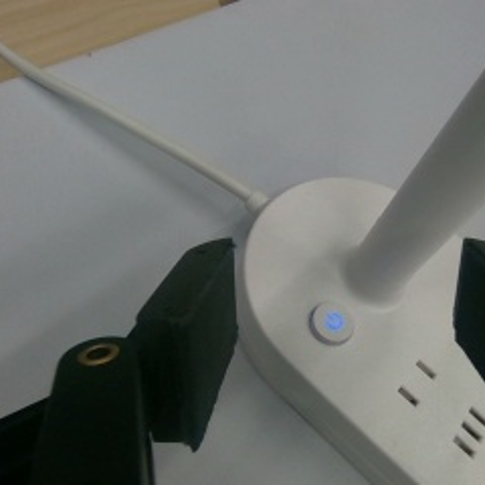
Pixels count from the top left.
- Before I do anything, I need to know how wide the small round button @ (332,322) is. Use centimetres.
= 1.5
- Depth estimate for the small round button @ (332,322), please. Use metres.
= 0.155
